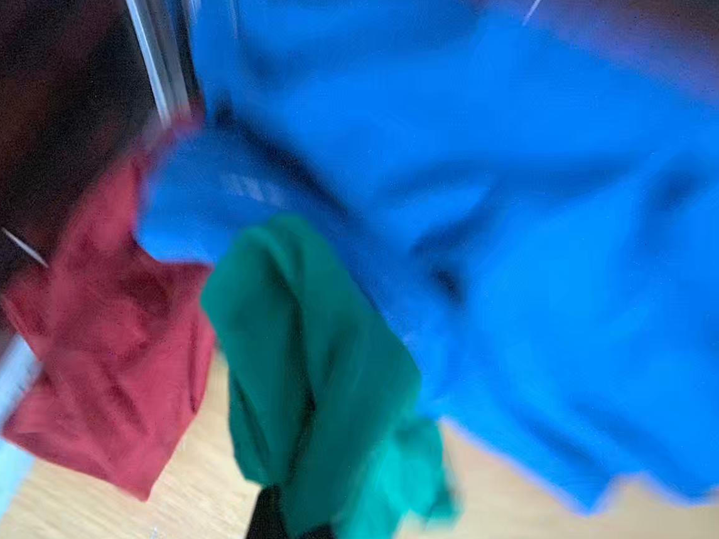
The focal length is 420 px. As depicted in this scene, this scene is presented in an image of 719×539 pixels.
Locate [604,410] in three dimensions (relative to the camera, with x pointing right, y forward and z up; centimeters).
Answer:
(15.0, 30.8, -8.4)

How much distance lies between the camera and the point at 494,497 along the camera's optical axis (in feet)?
1.131

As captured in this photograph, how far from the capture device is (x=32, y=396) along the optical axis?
0.252m

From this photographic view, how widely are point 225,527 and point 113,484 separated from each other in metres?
0.083

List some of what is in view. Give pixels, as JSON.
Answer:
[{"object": "green cloth", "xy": [304, 358]}]

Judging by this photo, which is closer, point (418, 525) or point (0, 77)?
point (0, 77)

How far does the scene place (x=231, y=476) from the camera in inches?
11.58

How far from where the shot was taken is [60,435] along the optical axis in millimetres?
253

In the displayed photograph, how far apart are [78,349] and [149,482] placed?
0.323 ft

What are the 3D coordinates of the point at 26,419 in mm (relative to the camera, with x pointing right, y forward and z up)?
(-229, 251, -98)

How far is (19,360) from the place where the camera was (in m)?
0.266

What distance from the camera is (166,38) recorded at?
0.844 ft

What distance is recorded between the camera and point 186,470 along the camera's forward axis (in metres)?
0.286

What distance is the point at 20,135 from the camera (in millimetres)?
208

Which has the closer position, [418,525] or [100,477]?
[100,477]

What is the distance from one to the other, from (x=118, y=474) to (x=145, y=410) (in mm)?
50
